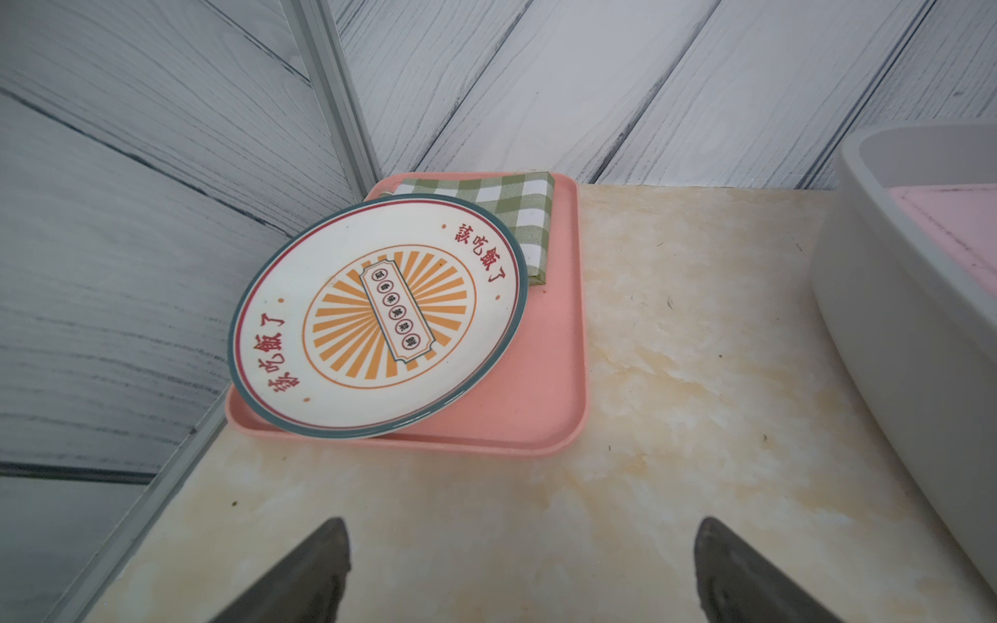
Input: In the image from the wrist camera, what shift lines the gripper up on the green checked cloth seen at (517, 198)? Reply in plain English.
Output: Translate 0.9 cm right and 4.1 cm up.
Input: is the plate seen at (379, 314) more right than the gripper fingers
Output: No.
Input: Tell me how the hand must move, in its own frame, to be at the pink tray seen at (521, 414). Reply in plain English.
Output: It's 0.7 cm right, 4.8 cm down and 10.0 cm forward.
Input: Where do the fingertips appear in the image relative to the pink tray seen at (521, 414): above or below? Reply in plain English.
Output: In the image, the fingertips are below the pink tray seen at (521, 414).
